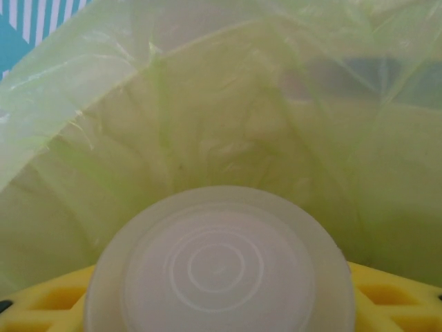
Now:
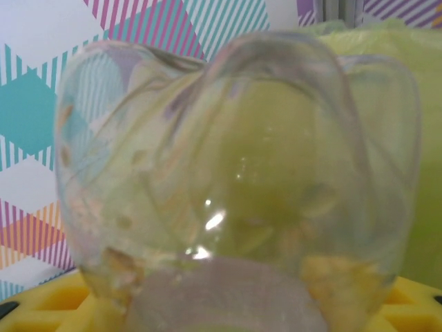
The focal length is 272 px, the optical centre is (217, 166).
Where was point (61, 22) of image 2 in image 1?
out of view
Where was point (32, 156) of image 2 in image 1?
out of view
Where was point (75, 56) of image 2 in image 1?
out of view
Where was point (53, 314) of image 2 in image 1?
on the gripper
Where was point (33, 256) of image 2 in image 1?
out of view
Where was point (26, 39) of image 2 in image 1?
out of view
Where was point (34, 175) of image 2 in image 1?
out of view
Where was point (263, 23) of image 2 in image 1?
out of view
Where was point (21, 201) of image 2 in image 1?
out of view
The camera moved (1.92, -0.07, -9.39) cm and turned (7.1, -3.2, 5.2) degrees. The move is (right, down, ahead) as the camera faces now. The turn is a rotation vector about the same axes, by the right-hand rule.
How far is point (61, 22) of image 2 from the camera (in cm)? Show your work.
Match in image 1: out of view, so can't triangulate
Depth by eye ≈ 26.4 cm
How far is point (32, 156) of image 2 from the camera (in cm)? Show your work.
Match in image 1: out of view, so can't triangulate
Depth by eye ≈ 35.6 cm
